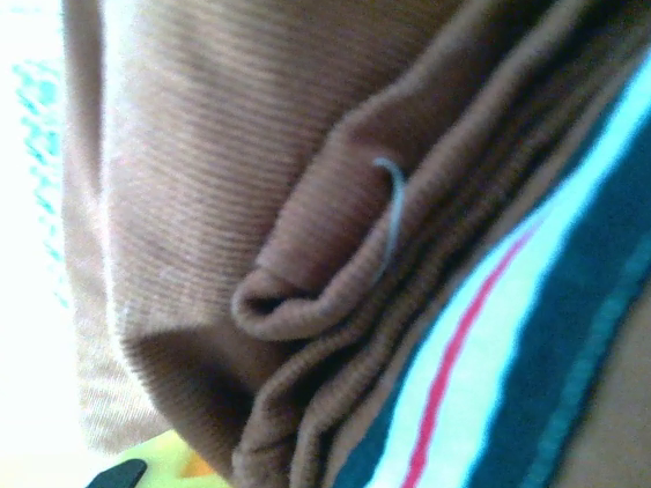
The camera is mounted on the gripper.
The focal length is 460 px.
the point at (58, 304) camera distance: 22.1 in
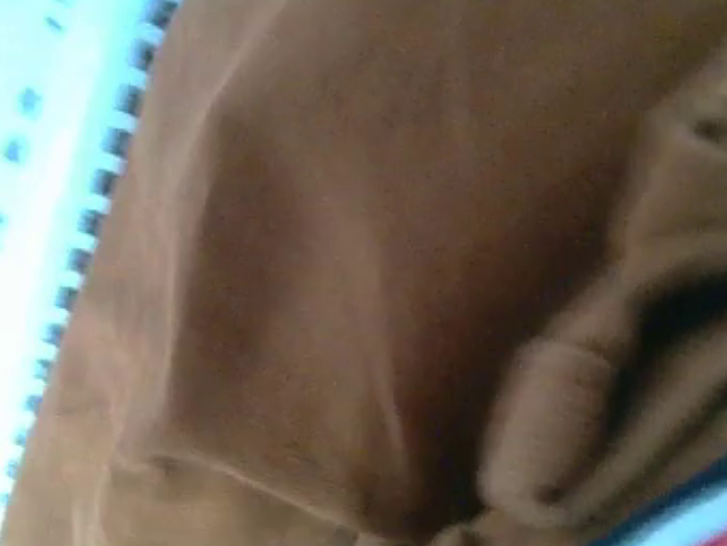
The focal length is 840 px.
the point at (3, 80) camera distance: 7.4 in
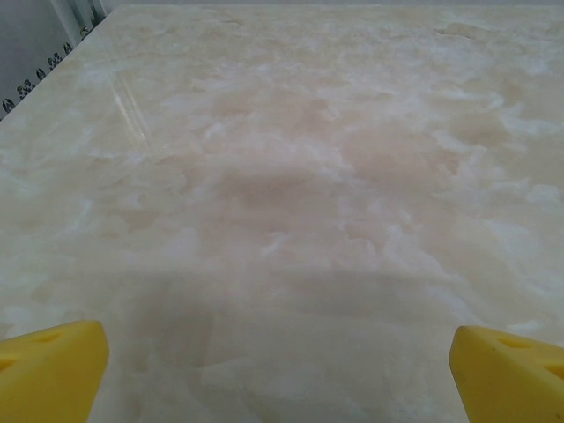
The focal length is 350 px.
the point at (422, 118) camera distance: 9.4 in
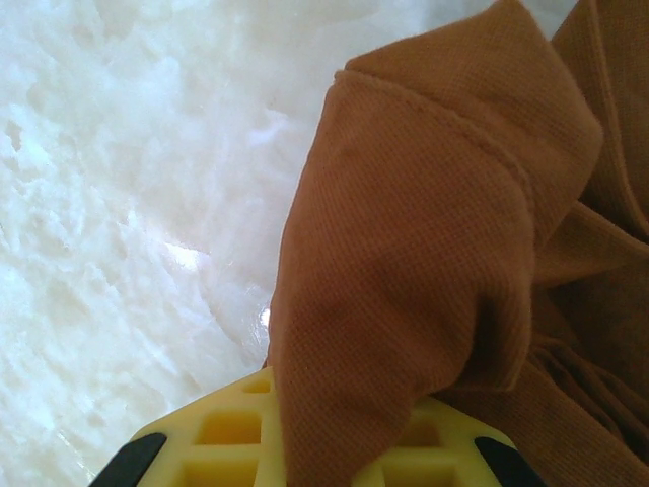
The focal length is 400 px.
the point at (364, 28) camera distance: 5.0 in
